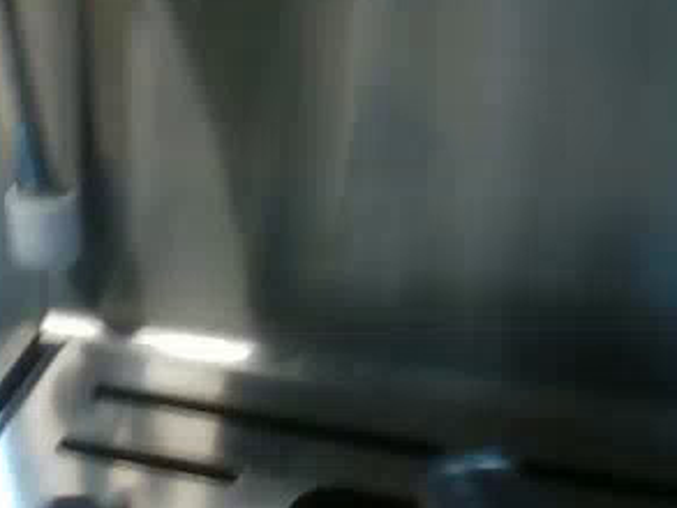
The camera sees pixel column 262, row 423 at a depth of 0.253 m.
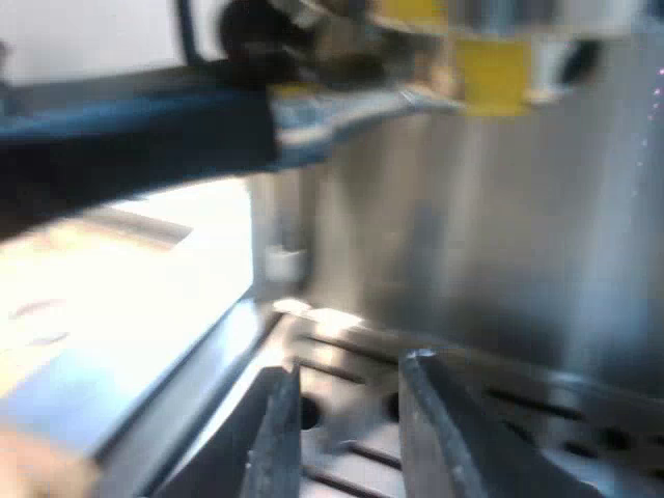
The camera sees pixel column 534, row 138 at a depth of 0.214 m.
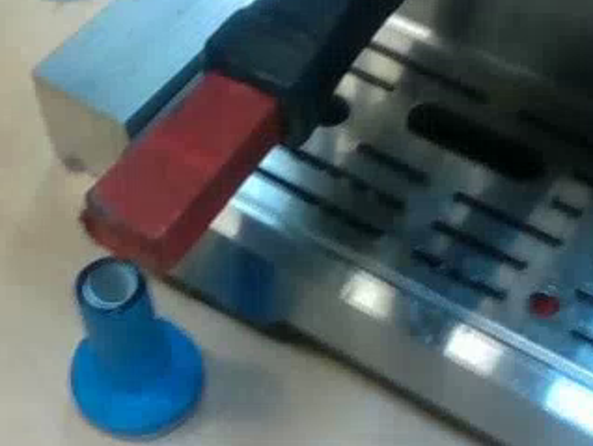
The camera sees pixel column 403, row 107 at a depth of 0.441 m.
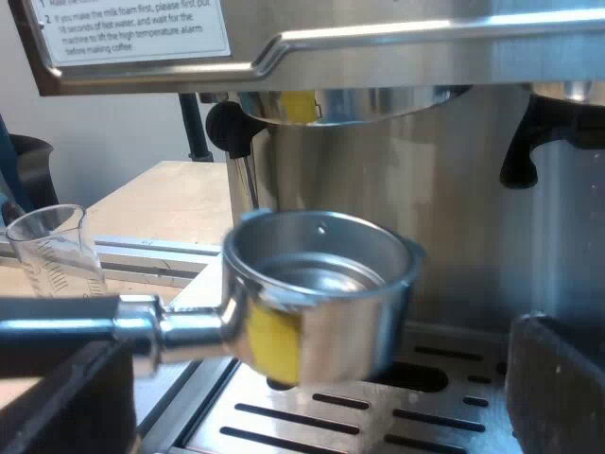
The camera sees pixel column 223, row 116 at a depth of 0.307 m.
